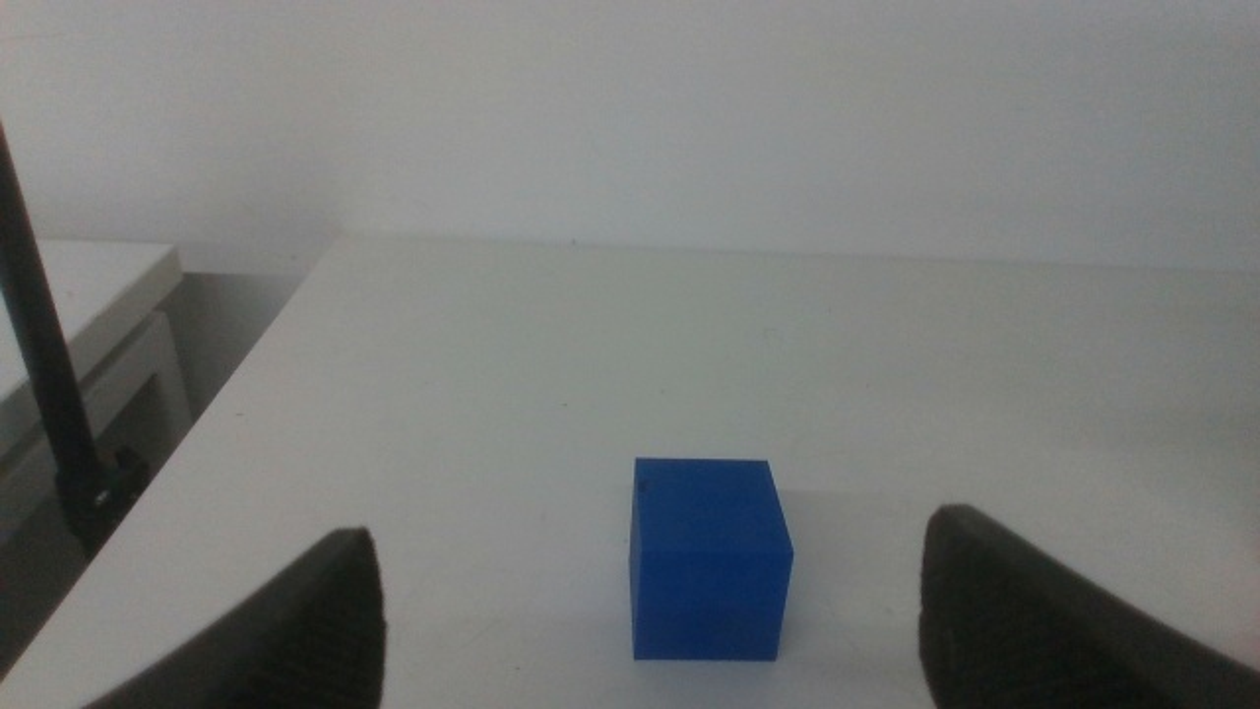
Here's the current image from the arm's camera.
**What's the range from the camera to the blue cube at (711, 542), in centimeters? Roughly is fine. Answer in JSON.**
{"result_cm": 29}

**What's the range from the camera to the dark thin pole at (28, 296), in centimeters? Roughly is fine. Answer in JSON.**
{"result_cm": 42}

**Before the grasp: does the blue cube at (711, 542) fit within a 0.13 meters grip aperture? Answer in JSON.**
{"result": true}

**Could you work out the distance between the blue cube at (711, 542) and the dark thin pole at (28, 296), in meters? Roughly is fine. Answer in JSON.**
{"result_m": 0.34}

